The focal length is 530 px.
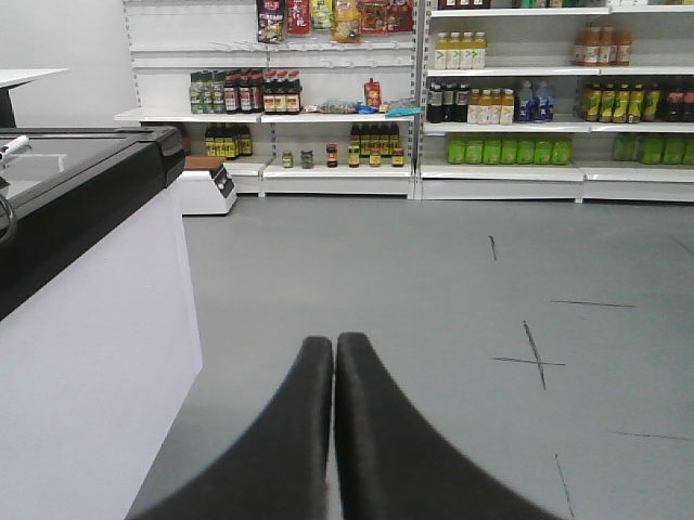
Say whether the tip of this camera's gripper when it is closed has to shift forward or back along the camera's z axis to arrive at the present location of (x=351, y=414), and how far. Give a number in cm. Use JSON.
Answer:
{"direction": "back", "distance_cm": 3.4}

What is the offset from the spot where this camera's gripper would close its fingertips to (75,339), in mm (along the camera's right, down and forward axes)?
(-321, 98, 556)

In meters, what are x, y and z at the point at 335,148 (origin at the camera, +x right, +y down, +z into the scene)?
(0.019, -0.544, 3.288)

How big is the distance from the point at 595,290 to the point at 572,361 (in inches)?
21.07

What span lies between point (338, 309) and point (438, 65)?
1681 mm

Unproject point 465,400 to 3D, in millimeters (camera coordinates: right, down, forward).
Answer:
(381, 466, 1541)

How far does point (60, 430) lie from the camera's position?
2.120 feet

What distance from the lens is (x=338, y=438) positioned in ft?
0.350

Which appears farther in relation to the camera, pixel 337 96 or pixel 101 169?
pixel 337 96

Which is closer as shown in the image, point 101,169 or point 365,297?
point 101,169

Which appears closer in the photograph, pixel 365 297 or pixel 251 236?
pixel 365 297

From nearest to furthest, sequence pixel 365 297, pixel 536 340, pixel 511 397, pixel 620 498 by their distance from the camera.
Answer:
pixel 620 498 → pixel 511 397 → pixel 536 340 → pixel 365 297

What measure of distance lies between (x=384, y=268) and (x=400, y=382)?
78.9cm

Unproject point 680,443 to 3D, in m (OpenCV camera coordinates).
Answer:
(0.886, 0.526, 1.372)

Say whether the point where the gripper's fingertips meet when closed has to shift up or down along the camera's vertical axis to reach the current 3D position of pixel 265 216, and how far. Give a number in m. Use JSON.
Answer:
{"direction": "up", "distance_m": 0.150}

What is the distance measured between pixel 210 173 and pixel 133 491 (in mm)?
2263

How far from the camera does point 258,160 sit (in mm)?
3519

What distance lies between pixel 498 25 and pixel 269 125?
59.84 inches

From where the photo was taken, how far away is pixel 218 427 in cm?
145.9

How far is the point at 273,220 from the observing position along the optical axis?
2932mm

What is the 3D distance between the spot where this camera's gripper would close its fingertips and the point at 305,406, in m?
0.036

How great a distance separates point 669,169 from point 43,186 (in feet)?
11.083

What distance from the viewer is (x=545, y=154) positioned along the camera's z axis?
3.207m

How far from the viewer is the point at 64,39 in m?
3.475

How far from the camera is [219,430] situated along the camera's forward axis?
1450mm

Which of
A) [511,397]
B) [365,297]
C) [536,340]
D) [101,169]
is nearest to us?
[101,169]

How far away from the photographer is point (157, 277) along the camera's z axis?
3.028 feet
